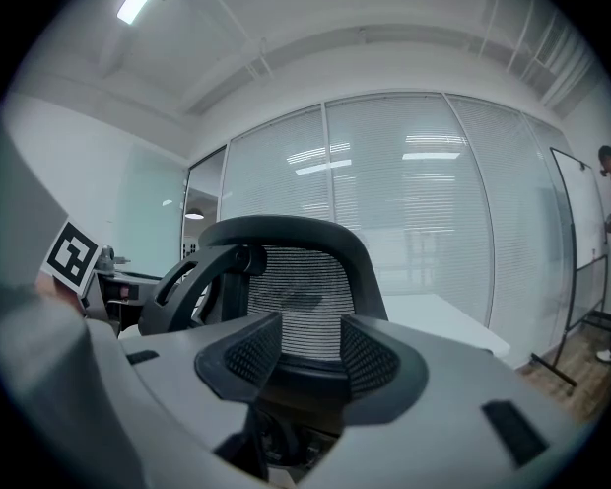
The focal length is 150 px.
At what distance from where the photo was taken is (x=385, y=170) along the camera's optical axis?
822mm

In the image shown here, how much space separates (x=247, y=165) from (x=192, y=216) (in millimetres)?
1262

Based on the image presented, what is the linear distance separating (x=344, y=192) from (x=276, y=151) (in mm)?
722

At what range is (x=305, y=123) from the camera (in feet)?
3.478

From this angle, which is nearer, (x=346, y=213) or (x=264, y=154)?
(x=346, y=213)

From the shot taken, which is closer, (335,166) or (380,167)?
(380,167)

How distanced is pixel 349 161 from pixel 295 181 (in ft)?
1.367

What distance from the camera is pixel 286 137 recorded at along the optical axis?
1120 mm

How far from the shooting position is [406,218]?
776 millimetres

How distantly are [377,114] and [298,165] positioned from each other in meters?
0.740

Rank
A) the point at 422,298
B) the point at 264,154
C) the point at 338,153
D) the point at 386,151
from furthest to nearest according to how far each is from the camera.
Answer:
the point at 264,154, the point at 338,153, the point at 386,151, the point at 422,298

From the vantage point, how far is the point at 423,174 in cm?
73.1

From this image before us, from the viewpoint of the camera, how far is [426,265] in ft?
2.371

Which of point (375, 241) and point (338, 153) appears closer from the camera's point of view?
point (375, 241)

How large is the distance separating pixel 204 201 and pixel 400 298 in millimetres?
2379

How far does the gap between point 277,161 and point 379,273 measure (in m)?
1.146

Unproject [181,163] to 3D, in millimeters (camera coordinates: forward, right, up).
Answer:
(1633, -1800, 1171)

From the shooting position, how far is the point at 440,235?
27.32 inches

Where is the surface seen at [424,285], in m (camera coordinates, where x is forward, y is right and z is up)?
(0.722, 0.700, -0.245)

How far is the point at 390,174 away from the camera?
811 millimetres

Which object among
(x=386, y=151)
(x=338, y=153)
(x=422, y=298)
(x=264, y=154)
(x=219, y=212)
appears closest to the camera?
(x=422, y=298)

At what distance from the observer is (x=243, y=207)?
123.0 cm

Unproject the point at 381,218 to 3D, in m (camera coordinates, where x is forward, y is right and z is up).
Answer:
(0.832, 0.462, 0.158)
